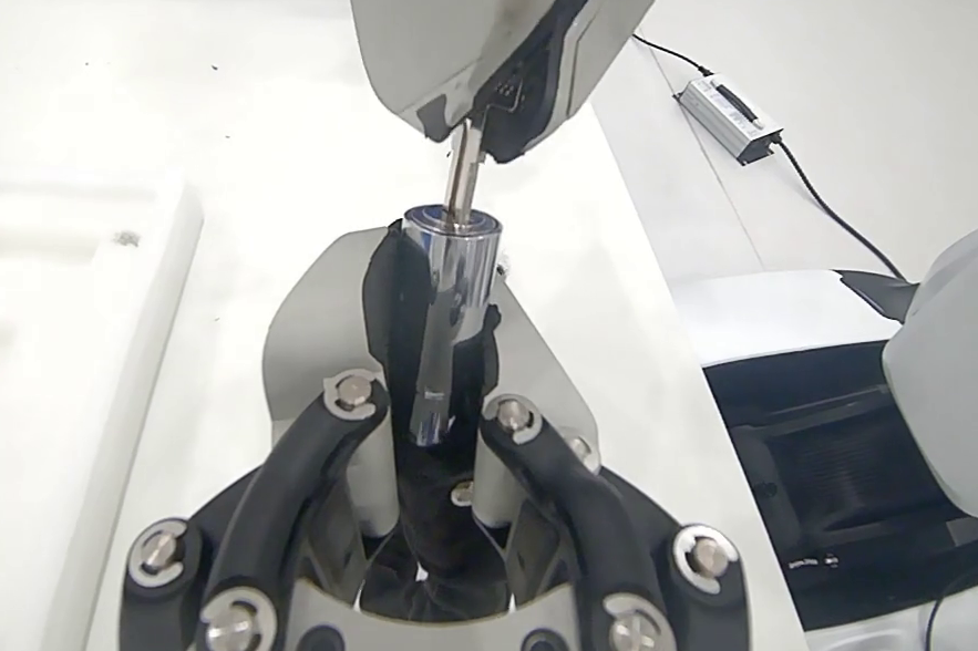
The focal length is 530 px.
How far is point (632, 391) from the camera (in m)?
0.36
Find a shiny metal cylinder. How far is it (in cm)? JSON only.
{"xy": [459, 252], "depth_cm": 9.4}
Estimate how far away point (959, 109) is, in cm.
169.5
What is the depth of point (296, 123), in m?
0.46
